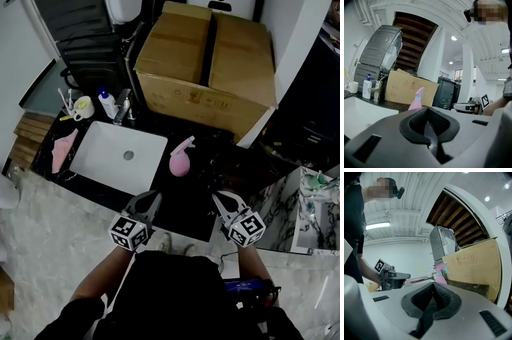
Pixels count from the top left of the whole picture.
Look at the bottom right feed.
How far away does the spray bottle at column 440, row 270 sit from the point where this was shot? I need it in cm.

25.9cm.

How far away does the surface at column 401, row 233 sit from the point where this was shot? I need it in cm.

232.0cm.

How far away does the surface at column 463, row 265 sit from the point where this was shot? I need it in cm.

33.1cm.

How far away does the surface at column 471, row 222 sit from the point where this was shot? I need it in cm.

108.9cm.

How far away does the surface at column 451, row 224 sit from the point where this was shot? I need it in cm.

157.0cm.

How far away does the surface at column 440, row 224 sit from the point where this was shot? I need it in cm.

173.7cm.

